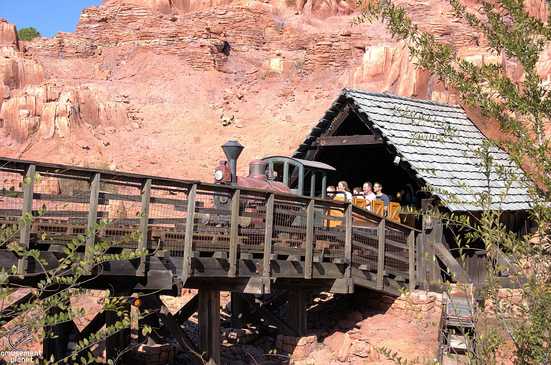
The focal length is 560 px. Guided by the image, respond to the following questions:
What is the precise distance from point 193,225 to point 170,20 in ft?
110

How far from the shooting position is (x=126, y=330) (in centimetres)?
973

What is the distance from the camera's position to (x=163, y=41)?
36.2 meters

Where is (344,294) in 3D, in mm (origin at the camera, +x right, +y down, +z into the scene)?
(1524, 2491, 12438)

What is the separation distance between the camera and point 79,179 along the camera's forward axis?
6566 millimetres

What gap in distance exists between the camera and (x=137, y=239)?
519 cm

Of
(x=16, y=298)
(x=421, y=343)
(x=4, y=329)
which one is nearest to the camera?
(x=4, y=329)

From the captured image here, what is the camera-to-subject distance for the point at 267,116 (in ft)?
97.5

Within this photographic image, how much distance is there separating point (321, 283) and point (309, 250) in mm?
1233

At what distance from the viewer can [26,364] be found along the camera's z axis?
8688mm

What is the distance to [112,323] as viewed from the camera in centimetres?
917

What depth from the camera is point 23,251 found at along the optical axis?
14.8ft

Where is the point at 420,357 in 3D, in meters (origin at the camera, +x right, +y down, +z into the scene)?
(2.46, 2.98, 9.52)

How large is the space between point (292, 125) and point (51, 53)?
19117 mm

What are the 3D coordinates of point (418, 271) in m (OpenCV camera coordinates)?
(2.96, 1.84, 11.60)

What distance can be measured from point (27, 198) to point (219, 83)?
93.6 ft

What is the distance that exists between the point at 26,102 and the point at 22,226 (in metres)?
23.2

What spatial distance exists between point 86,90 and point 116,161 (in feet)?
17.8

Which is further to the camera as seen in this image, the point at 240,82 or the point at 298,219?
the point at 240,82

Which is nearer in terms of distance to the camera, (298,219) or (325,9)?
(298,219)

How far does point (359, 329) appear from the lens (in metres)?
11.0

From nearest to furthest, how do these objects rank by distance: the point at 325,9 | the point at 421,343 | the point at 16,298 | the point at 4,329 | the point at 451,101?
the point at 4,329 → the point at 421,343 → the point at 16,298 → the point at 451,101 → the point at 325,9
